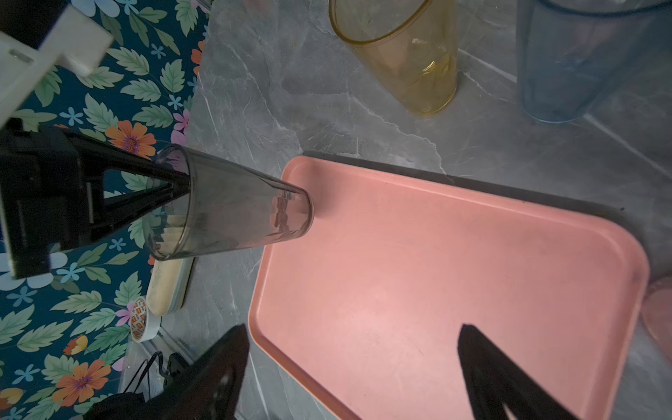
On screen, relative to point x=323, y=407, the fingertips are higher.
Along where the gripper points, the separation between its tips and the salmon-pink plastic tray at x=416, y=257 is 14.3 cm.
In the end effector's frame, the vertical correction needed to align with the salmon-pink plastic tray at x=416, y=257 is 7.3 cm down.
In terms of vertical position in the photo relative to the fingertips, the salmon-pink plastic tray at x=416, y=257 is further up.
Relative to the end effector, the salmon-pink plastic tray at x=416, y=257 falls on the right.
